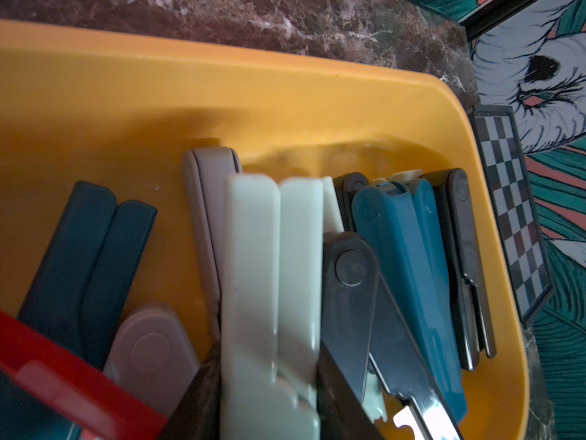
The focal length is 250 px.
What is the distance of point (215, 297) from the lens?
0.406ft

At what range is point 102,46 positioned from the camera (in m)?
0.07

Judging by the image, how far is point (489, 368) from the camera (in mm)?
220

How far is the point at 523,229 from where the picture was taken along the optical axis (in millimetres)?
356

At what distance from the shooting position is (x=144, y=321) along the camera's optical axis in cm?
10.1

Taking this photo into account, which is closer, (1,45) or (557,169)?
(1,45)

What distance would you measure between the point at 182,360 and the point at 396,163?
0.755 feet

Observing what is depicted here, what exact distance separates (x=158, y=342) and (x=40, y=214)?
78mm

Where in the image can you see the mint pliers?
[263,286]

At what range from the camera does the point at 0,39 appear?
5.4cm

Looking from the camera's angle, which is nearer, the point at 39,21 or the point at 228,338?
the point at 228,338

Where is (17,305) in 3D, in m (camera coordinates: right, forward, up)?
(-0.119, 0.095, -0.035)

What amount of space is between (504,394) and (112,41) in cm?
31.1

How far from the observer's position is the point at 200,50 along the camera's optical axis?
0.08m

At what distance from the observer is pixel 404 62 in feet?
1.02

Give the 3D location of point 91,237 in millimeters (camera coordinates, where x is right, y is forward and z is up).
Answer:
(-85, 95, -7)

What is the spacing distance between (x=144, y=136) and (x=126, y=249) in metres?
0.05

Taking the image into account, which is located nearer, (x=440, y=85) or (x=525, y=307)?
(x=440, y=85)
